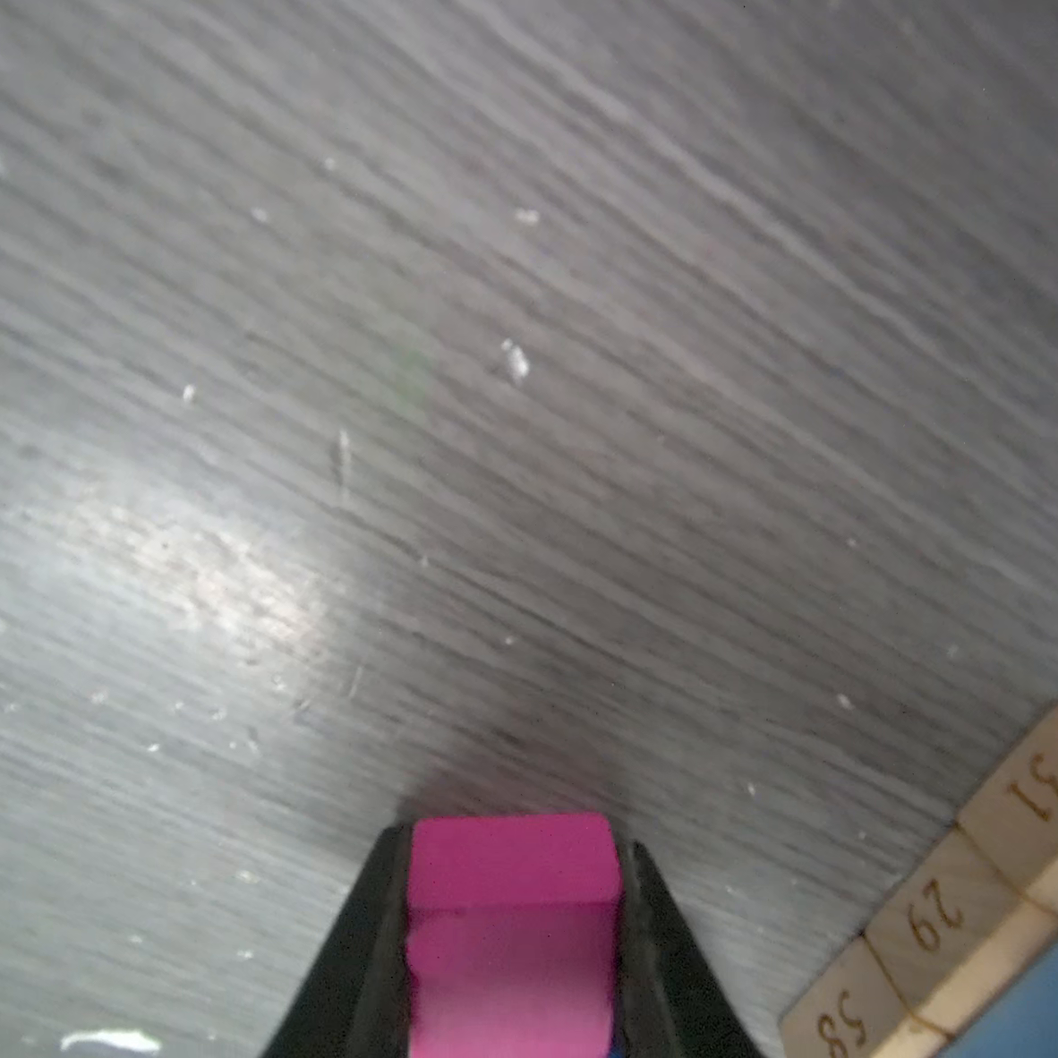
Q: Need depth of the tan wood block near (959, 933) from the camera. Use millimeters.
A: About 91 mm
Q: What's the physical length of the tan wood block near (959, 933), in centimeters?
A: About 2.4 cm
